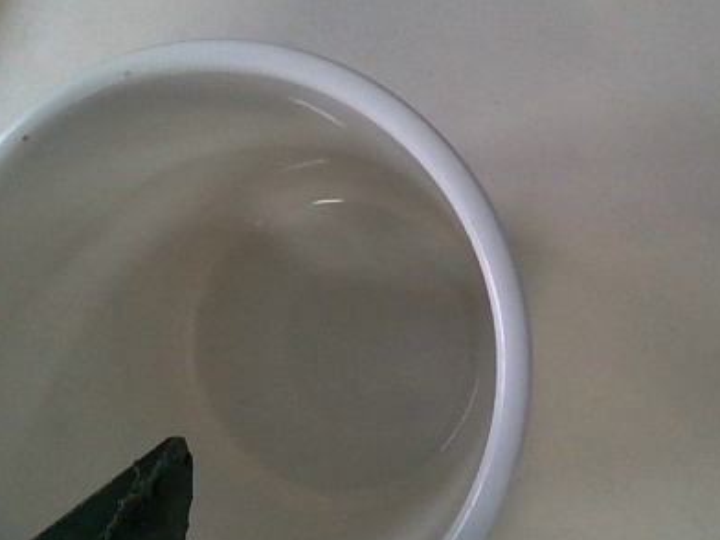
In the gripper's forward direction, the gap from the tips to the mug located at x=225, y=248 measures 90 millimetres.
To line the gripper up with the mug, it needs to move 61 millimetres left.
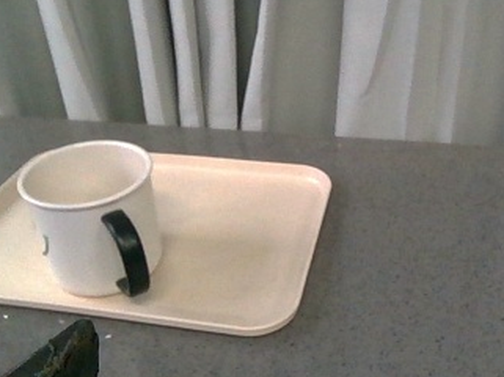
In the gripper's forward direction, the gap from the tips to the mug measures 284 millimetres.
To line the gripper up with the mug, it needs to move 139 millimetres left.
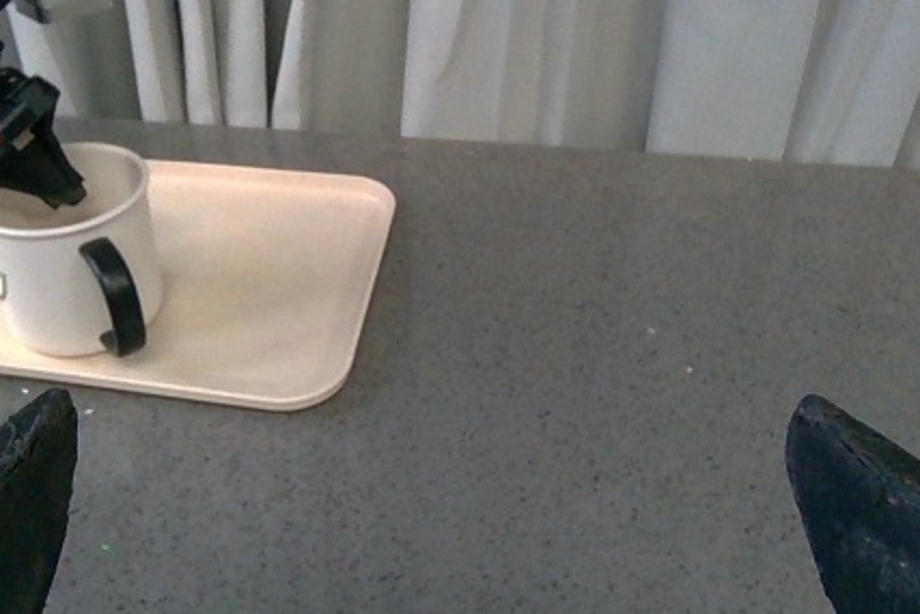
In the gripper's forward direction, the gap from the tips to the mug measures 278 millimetres.
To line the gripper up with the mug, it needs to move 151 millimetres left.
